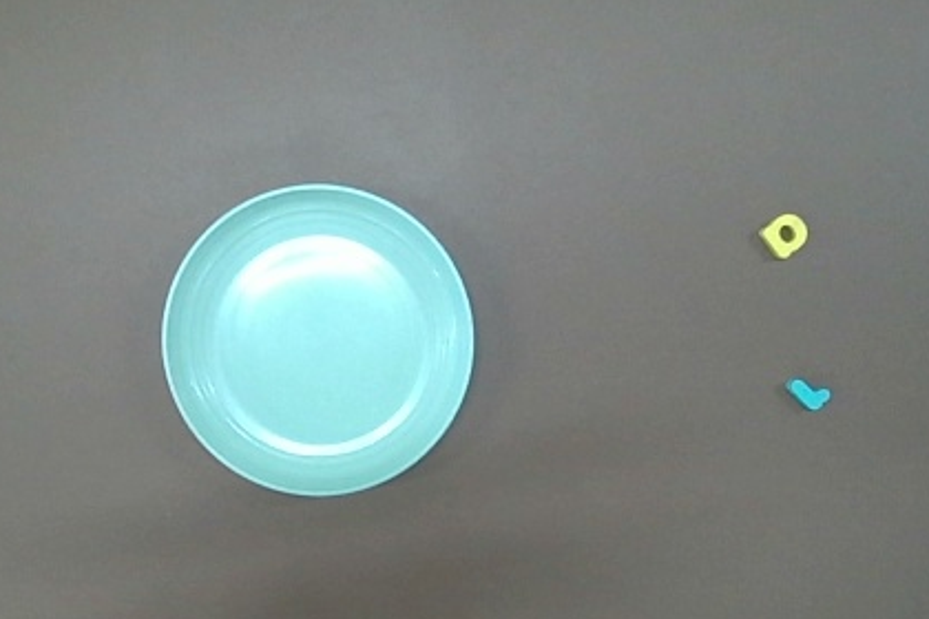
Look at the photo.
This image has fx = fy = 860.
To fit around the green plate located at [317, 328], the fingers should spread 20 cm.
